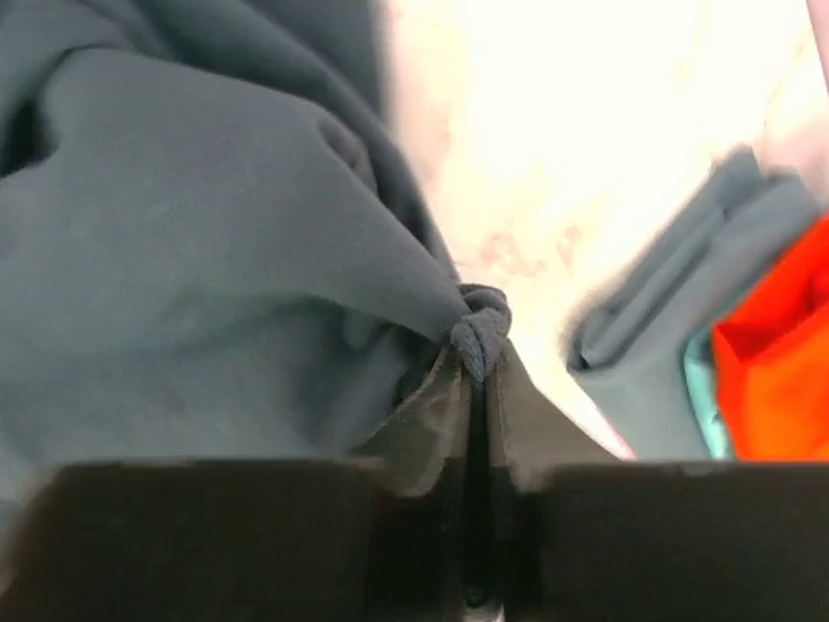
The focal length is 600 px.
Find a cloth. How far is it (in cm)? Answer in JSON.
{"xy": [743, 216], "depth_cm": 37.4}
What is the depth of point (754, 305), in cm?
35.0
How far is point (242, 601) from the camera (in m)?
0.029
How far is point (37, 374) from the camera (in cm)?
17.4
